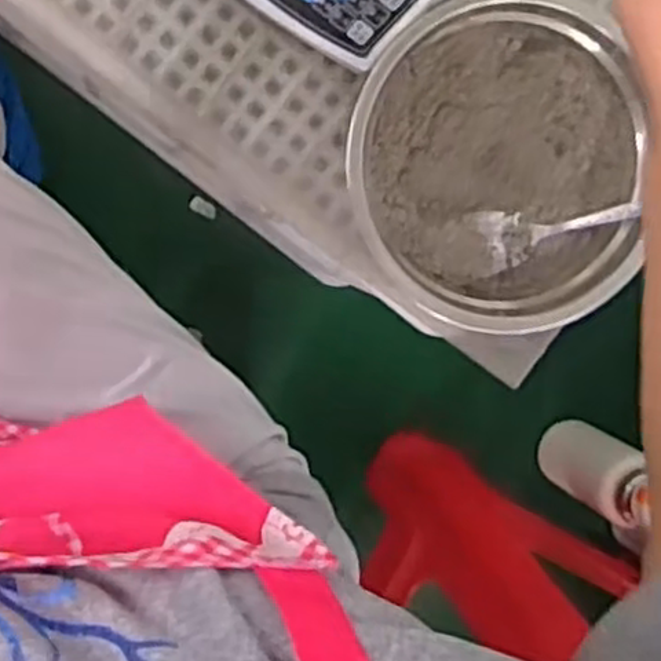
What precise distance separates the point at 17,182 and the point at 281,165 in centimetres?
21.1

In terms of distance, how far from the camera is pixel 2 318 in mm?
509

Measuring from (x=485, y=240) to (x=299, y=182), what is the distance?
0.450 feet

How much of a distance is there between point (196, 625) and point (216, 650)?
0.039 ft

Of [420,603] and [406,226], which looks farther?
[420,603]

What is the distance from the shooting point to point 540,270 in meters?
0.682

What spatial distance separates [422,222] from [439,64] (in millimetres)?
108

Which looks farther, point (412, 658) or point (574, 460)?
point (574, 460)

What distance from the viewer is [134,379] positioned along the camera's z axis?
1.782 ft

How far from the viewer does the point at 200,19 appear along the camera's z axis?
64.0 centimetres

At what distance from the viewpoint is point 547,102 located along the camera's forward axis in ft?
2.175

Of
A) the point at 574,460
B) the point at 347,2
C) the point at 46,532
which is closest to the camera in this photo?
the point at 46,532

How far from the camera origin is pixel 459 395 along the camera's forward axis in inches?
43.99

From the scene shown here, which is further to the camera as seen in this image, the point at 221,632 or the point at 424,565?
the point at 424,565

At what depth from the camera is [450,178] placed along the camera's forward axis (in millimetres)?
675

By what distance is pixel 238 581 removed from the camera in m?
0.302

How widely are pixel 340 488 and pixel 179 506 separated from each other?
0.778 metres

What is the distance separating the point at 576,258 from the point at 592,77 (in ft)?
0.414

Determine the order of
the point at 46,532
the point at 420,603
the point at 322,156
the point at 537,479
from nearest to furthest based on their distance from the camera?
the point at 46,532
the point at 322,156
the point at 420,603
the point at 537,479

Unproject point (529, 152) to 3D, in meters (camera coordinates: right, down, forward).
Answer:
(0.140, -0.128, 0.678)

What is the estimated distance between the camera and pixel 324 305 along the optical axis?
3.617 feet

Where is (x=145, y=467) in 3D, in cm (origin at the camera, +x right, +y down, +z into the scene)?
(-7.9, 5.8, 39.5)

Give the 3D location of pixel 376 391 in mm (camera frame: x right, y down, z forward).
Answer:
(52, 72, 1125)
